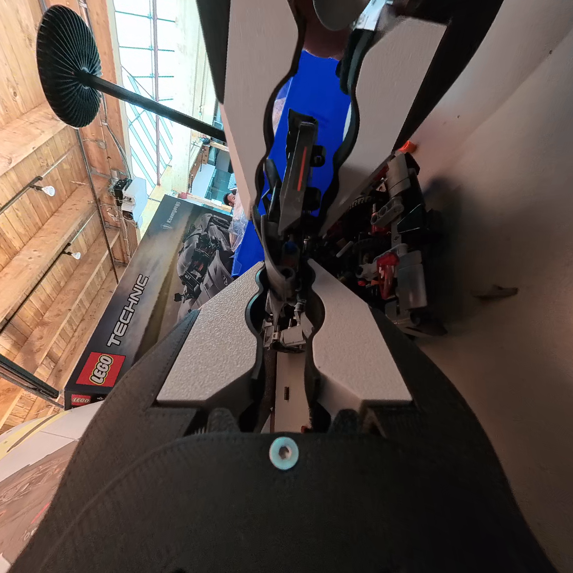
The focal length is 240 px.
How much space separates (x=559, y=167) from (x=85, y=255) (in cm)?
595.4

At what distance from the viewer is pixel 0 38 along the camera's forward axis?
2216 millimetres

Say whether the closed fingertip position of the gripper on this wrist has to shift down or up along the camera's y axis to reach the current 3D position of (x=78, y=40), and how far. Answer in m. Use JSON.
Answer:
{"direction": "up", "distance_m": 0.986}

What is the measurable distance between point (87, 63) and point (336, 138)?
145.3 centimetres

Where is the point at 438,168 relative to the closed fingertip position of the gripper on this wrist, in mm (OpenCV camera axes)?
(108, -68, 19)

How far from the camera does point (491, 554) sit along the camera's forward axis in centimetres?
3.8

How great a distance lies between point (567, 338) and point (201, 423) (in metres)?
0.13

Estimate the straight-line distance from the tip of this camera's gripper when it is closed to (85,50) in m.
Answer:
1.57

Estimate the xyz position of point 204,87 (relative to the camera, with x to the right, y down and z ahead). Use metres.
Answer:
(-1.690, -4.103, 4.958)

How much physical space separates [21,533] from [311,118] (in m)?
0.29

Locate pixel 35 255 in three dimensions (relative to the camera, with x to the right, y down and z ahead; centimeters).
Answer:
(-320.0, -39.4, 306.3)

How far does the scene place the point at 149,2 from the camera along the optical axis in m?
3.60

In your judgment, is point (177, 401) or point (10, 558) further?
point (10, 558)

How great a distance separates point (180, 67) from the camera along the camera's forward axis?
14.589 feet

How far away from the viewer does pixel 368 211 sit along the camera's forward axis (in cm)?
18.2

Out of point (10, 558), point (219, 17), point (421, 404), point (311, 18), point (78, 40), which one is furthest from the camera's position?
point (78, 40)

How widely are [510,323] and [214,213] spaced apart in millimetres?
521

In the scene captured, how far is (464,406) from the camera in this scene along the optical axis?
62mm

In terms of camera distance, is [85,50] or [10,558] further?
[85,50]

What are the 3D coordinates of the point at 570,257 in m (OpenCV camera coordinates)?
(0.114, -0.012, 0.096)

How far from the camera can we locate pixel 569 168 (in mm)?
103

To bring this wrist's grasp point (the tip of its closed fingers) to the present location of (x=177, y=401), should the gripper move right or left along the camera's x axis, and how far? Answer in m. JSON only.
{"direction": "left", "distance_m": 0.029}

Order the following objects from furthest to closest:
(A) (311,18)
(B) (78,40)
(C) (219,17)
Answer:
1. (B) (78,40)
2. (A) (311,18)
3. (C) (219,17)

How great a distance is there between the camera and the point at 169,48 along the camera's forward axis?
4.25m

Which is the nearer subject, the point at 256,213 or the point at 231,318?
the point at 231,318

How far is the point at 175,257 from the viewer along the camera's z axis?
42.7 cm

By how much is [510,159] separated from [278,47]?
5.08 inches
